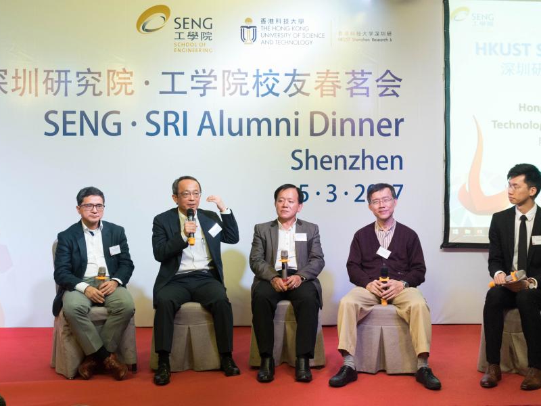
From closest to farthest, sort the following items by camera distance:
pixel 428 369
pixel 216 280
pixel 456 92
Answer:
pixel 428 369, pixel 216 280, pixel 456 92

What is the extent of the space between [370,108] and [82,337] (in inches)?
118

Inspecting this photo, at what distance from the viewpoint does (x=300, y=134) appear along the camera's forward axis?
500 centimetres

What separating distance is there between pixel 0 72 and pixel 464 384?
441cm

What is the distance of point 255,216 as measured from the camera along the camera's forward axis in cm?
501

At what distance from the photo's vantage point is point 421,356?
11.3 ft

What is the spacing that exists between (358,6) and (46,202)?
3.19m

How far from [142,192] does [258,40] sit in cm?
166

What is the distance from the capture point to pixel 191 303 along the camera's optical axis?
3.79 metres

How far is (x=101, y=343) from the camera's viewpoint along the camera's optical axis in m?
3.60

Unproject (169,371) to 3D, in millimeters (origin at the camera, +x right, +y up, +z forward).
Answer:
(-620, -1031, 3544)

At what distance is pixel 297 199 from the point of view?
4067 mm

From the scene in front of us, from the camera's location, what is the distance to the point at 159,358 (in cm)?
359

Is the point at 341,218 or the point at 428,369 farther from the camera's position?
the point at 341,218

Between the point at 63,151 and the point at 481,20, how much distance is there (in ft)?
12.4

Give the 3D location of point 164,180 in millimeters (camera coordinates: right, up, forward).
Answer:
(-914, 196, 4992)

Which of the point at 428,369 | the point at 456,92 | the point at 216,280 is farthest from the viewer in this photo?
the point at 456,92

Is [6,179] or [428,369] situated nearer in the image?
[428,369]

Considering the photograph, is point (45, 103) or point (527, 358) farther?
point (45, 103)

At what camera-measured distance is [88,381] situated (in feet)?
11.5

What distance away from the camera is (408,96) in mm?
5004

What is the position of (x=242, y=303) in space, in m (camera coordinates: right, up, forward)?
(-0.24, -0.87, 5.02)

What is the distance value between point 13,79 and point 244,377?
10.8ft
